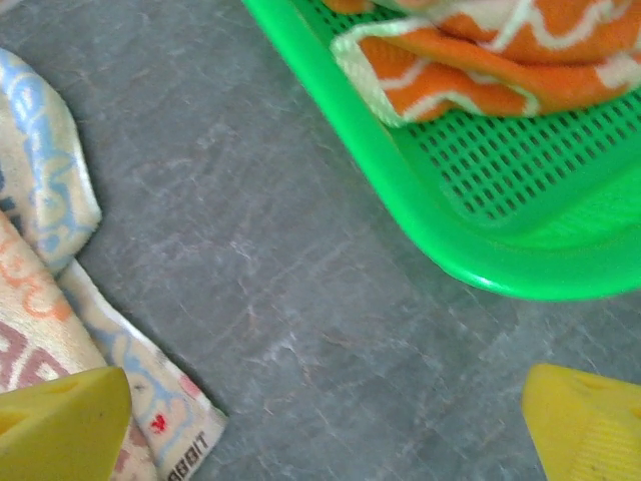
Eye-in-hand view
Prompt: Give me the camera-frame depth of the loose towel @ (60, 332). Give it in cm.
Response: 24.4 centimetres

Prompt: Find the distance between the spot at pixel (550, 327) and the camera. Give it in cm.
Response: 21.3 centimetres

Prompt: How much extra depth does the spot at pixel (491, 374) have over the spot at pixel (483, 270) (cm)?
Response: 7.6 centimetres

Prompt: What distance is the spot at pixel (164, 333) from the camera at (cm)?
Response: 25.7 centimetres

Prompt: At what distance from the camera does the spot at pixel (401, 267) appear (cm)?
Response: 23.5 centimetres

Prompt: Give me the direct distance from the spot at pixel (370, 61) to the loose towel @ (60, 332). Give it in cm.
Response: 25.2 centimetres

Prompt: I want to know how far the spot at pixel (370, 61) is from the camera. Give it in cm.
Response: 22.9 centimetres

